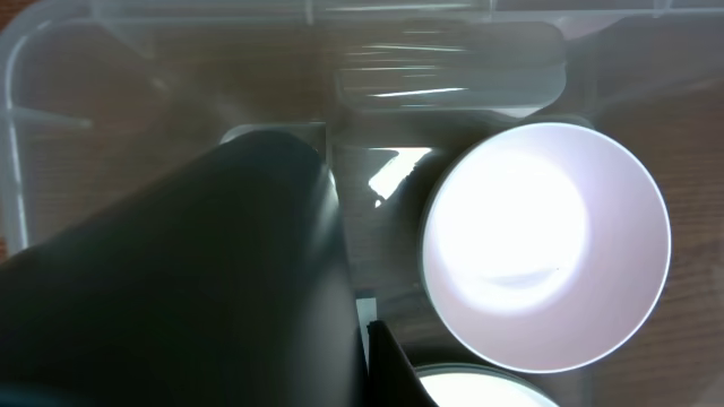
how far away is the point at x=79, y=40 from the camera in this shot
Give it in centimetres.

~22.8 centimeters.

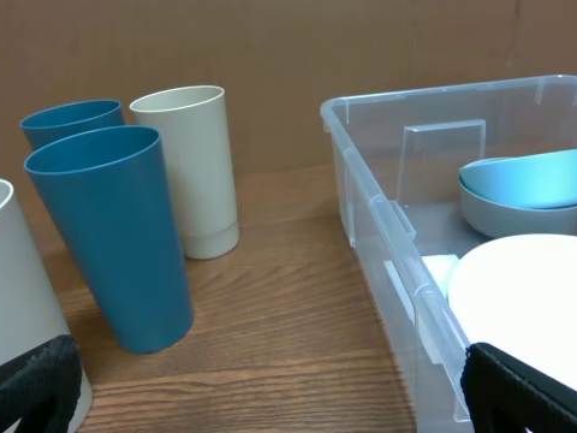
how far away is the point at x=392, y=259 from the camera in this shot
Give it in centimetres.

~19.3 centimeters.

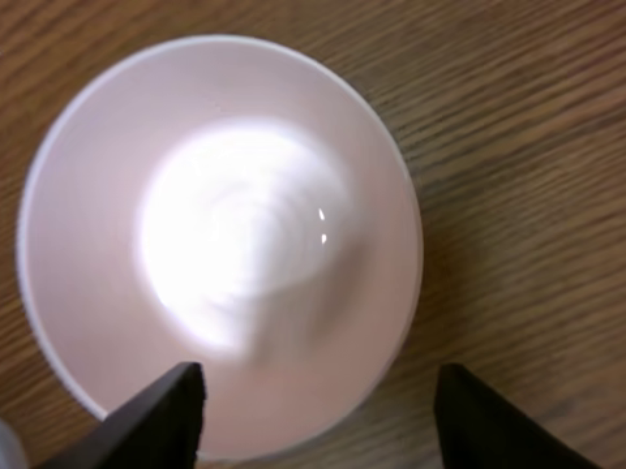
how far away is the point at x=81, y=258 from the camera in this shot
Give it in centimetres.

~13.8 centimeters.

